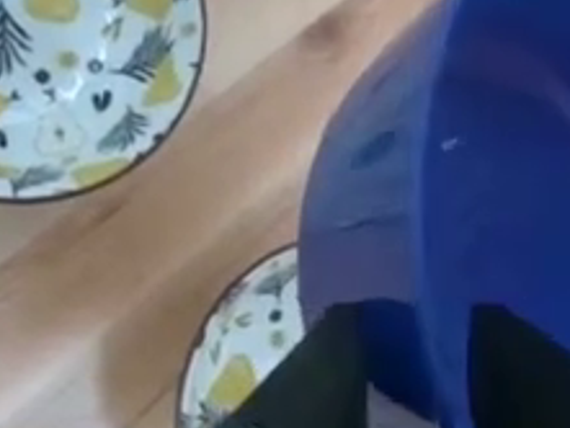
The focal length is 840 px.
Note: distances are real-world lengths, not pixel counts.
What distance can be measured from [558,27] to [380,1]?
0.778ft

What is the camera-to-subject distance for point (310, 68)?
1.194 ft

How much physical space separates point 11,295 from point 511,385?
254 mm

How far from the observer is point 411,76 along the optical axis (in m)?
0.103

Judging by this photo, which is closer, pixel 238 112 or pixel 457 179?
pixel 457 179

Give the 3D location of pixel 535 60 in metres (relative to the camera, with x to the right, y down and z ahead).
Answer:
(0.048, -0.029, 0.157)

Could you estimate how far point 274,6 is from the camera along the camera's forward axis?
359 millimetres

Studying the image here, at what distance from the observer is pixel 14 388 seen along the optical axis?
1.003 feet

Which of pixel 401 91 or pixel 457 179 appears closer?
pixel 401 91

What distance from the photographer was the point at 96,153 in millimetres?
290

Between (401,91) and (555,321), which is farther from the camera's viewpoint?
(555,321)

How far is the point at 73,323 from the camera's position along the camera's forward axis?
0.316 metres

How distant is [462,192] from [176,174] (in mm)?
201

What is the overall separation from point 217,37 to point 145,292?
0.355 feet

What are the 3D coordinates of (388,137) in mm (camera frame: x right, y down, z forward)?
(13, -9, 103)

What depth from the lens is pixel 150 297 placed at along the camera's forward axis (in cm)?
32.8

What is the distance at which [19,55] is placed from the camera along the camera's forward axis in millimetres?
306
